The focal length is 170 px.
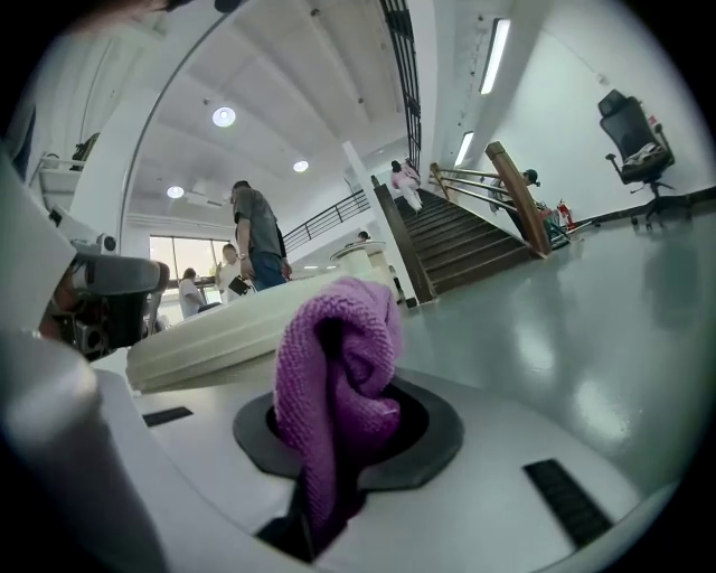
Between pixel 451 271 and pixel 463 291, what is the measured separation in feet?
1.437

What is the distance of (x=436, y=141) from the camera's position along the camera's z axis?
237.7 centimetres

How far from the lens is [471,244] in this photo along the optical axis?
6.057 feet

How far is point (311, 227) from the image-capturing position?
655.4 centimetres

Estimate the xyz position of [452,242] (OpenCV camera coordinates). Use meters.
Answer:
(1.316, -0.554, 2.092)

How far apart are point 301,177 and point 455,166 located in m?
5.328

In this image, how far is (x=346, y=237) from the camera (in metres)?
6.144

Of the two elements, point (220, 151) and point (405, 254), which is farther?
point (220, 151)

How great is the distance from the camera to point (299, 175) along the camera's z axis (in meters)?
5.629

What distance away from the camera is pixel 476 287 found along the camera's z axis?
1.339 m

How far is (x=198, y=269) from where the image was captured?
4923mm

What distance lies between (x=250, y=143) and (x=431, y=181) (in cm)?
524.9

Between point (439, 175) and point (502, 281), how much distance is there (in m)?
3.025

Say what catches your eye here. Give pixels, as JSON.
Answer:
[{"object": "purple cloth", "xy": [336, 368]}]

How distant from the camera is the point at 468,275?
1.542 m

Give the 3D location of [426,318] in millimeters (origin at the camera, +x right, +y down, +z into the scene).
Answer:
(511, 256, 1153)

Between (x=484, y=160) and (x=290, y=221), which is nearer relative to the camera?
(x=484, y=160)

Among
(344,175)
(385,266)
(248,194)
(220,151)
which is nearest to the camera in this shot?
(248,194)
